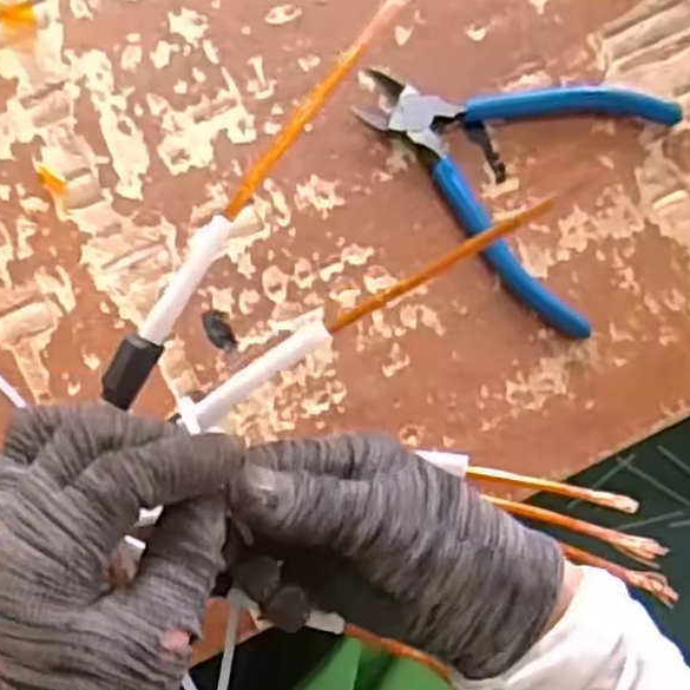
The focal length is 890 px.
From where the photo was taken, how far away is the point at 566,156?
1.494ft

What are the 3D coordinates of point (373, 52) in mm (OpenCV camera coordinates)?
(11, -136, 454)

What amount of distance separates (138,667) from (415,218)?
256 millimetres

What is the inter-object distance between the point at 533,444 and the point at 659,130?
0.543ft

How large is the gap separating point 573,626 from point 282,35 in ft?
0.98

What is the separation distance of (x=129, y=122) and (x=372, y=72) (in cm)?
11.6

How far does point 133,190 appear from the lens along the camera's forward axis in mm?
417

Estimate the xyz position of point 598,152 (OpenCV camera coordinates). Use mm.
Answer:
(119, -88, 459)

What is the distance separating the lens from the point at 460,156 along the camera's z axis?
0.45m

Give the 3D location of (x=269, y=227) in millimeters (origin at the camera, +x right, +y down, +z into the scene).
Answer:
(-36, -53, 423)

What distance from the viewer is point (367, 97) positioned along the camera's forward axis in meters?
0.45

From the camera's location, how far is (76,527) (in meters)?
0.25

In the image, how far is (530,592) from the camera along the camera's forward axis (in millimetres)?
311

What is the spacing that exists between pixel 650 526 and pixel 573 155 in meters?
0.86

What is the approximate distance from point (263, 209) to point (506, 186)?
0.12m

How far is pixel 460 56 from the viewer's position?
0.46 m

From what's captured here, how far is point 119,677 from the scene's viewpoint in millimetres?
252

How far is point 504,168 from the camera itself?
44.9cm
